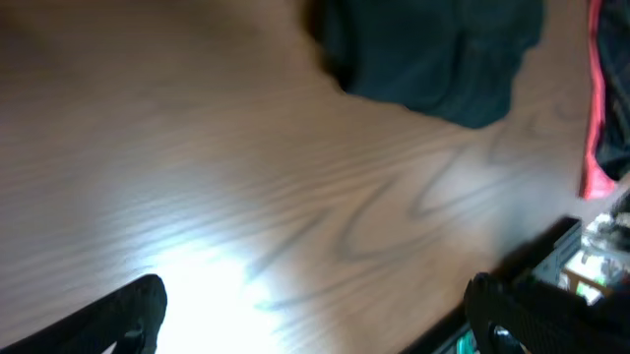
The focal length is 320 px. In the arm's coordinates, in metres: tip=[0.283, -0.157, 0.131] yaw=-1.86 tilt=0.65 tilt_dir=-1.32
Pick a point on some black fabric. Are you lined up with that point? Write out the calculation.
Black fabric: pixel (425, 54)
Going straight down, the gripper lands at: (201, 201)
Offset right in the image: about 0.166 m
Offset up in the image: about 0.110 m
Image right, in the arm's axes = (cos(yaw), sin(yaw)) = (cos(-1.86), sin(-1.86)) = (-0.285, -0.958)
Image up, in the arm's axes = (-sin(yaw), cos(yaw)) = (0.958, -0.285)
Move = offset right * image right + offset up * image up = 0.166 * (-0.285, -0.958) + 0.110 * (0.958, -0.285) = (0.058, -0.190) m
Target = tip + move = (0.283, -0.157) + (0.058, -0.190) = (0.341, -0.347) m
Distance to move = sqrt(0.058^2 + (-0.190)^2) = 0.199 m
Lined up (within 0.02 m)? 0.199 >= 0.02, so no
